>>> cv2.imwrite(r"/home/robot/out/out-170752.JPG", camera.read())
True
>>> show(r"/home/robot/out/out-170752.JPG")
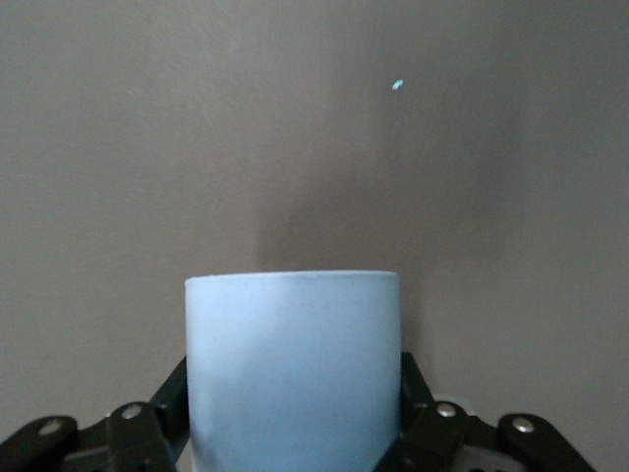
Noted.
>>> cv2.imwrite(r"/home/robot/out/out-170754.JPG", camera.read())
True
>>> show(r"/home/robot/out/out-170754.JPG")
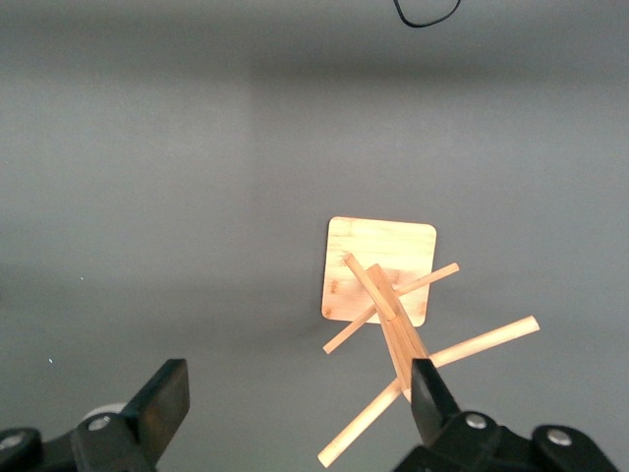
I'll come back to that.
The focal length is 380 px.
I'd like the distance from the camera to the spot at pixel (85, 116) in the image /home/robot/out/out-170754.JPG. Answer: around 57.5 cm
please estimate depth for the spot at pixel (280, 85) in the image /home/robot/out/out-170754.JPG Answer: around 56.2 cm
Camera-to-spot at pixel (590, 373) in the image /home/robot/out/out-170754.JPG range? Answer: around 61.2 cm
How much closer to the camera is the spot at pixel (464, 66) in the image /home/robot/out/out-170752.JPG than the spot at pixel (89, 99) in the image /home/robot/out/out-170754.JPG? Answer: 33.7 cm
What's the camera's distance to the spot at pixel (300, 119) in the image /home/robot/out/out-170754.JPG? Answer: around 56.8 cm
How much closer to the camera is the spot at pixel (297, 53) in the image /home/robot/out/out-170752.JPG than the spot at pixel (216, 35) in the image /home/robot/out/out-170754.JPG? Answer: 31.9 cm
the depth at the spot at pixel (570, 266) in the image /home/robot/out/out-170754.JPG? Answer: around 58.9 cm
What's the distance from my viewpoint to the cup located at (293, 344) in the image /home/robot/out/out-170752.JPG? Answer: around 10.8 cm
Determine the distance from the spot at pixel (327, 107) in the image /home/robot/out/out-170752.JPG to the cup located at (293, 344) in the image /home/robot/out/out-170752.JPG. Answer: around 16.8 cm
